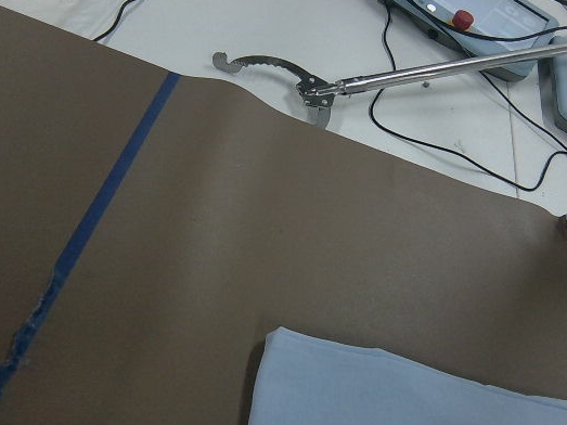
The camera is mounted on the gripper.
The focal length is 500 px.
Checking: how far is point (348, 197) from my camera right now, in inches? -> 16
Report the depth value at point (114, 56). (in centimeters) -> 41
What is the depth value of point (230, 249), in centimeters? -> 34
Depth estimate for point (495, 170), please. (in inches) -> 25
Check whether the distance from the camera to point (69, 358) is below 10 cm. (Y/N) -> N
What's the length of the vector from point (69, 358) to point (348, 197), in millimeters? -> 226
